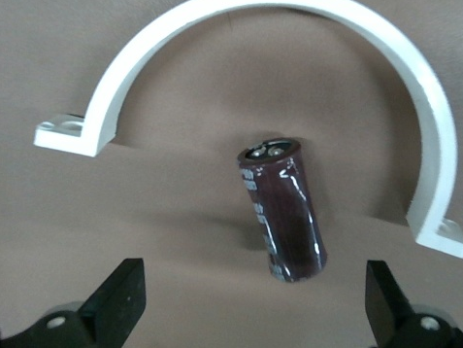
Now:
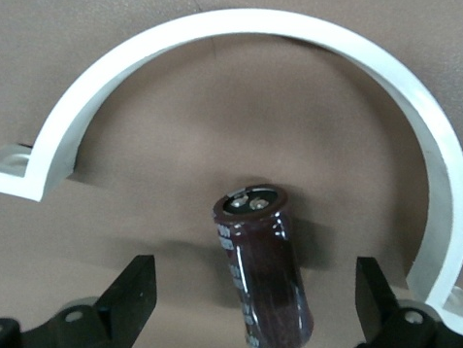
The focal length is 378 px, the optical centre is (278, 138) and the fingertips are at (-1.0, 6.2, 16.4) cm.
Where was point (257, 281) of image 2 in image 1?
[277, 215]
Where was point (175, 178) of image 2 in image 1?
[201, 137]
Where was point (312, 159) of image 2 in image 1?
[318, 114]
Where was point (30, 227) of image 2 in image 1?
[81, 187]
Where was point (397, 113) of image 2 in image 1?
[389, 68]
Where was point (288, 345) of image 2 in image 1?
[306, 271]
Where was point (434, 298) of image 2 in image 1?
[428, 227]
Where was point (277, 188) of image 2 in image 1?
[290, 140]
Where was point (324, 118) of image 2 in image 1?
[327, 77]
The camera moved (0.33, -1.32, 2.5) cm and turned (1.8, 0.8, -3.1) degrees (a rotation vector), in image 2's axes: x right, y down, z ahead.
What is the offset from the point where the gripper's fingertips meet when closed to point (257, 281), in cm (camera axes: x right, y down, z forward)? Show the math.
Same point in image 1: (277, 215)
Lens distortion: small
With the camera's turn undone = (277, 215) rotated by (-1.8, -0.8, 3.1) degrees = (267, 227)
Parallax in y = 227 − 281 = -54 px
Pixels from centre = 227 − 138 = 89 px
Depth = (focal length × move down − pixels from centre × move ahead) / parallax = (378 × (-1.32) − 89 × 2.5) / (-54) = (-498.96 − 222.5) / (-54) = -721.46 / (-54) = 13.4 cm
Right of the camera = (x − centre x) × depth / focal length = (257 − 278) × 13.4 / 378 = -0.7 cm
Down from the camera = (y − centre y) × depth / focal length = (281 − 138) × 13.4 / 378 = 5.1 cm
From the fingertips = (right, down, depth) − fingertips = (-0.7, 5.1, 13.4) − (-1.0, 6.2, 16.4) = (0.3, -1.1, -3.0) cm
Between the fingers? maybe
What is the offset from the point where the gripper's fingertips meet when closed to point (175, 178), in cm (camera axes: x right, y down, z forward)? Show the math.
Same point in image 1: (201, 137)
Lens distortion: small
With the camera's turn undone = (201, 137) rotated by (-1.8, -0.8, 3.1) degrees = (195, 145)
Parallax in y = 145 − 178 = -33 px
Pixels from centre = 145 − 138 = 7 px
Depth = (focal length × move down − pixels from centre × move ahead) / parallax = (378 × (-1.32) − 7 × 2.5) / (-33) = (-498.96 − 17.5) / (-33) = -516.46 / (-33) = 15.7 cm
Right of the camera = (x − centre x) × depth / focal length = (175 − 278) × 15.7 / 378 = -4.3 cm
Down from the camera = (y − centre y) × depth / focal length = (178 − 138) × 15.7 / 378 = 1.7 cm
From the fingertips = (right, down, depth) − fingertips = (-4.3, 1.7, 15.7) − (-1.0, 6.2, 16.4) = (-3.3, -4.5, -0.7) cm
Between the fingers? no
